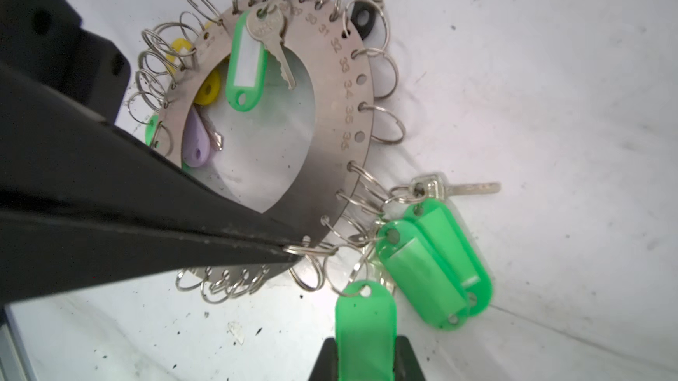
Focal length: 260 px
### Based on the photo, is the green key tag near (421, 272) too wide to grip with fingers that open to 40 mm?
Nope.

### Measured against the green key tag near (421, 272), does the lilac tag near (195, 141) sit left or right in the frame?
Left.

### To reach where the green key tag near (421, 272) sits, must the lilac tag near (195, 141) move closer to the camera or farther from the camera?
Closer.

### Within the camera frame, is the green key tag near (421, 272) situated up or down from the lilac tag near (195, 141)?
Down.

